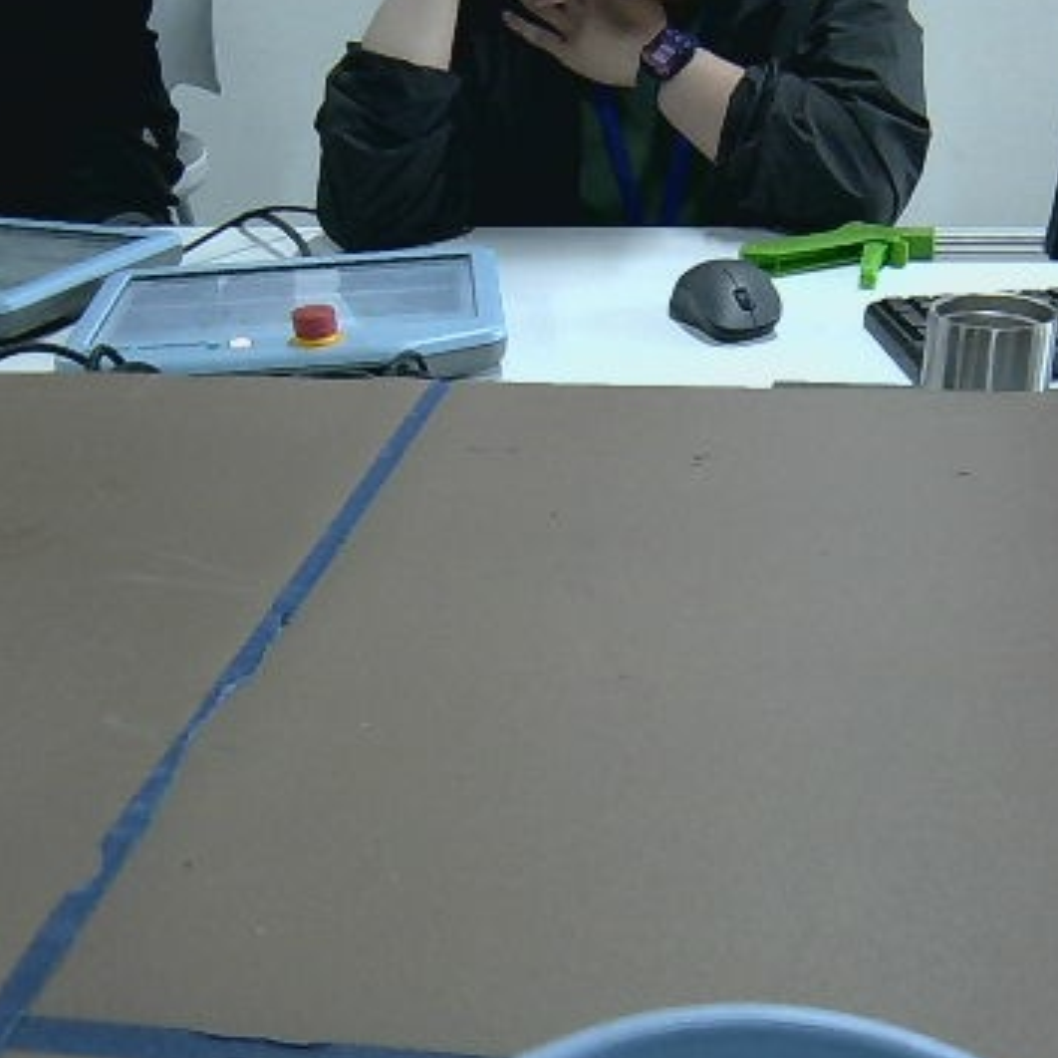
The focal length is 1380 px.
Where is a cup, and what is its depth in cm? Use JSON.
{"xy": [984, 342], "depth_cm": 61.5}
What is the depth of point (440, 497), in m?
0.526
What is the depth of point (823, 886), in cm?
32.9
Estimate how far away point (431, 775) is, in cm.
37.2
